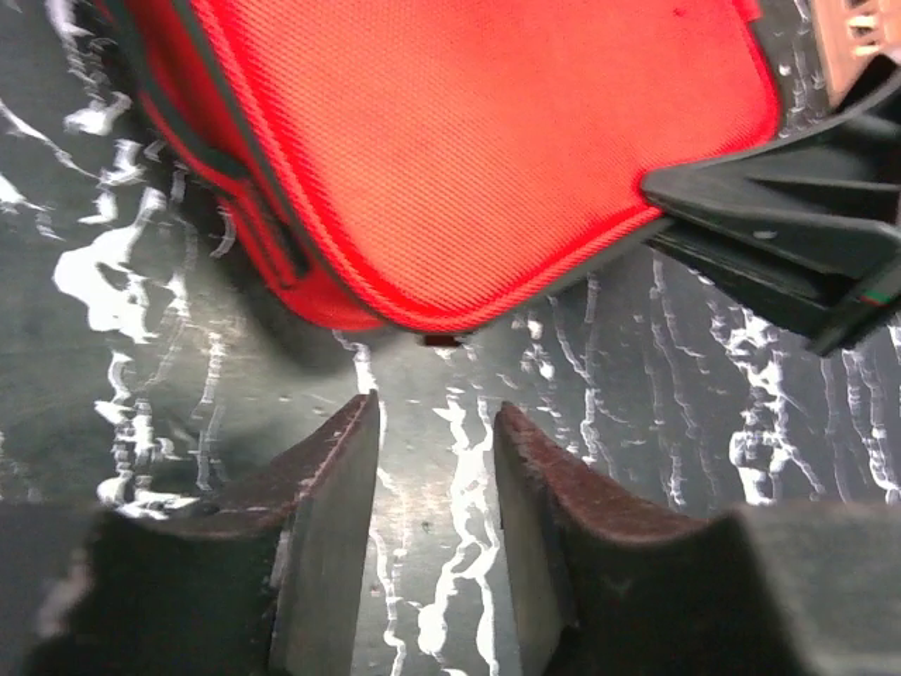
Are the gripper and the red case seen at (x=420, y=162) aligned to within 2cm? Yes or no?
no
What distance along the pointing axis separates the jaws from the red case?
5.3cm
